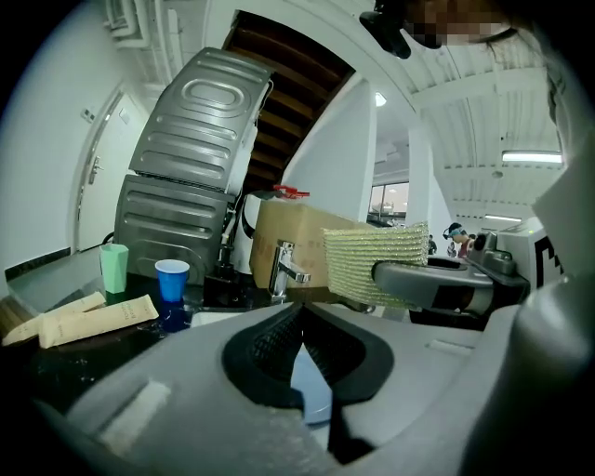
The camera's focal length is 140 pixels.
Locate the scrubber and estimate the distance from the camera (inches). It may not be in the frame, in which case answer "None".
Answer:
(353, 259), 5.5 inches
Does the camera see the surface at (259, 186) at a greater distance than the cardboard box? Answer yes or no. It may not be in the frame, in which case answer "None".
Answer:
yes
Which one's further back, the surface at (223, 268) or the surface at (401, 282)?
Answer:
surface at (223, 268)
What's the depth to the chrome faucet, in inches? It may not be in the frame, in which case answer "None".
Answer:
14.3
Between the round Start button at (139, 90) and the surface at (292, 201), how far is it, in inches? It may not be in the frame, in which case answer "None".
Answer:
None
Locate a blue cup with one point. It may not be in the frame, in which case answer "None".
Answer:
(172, 280)
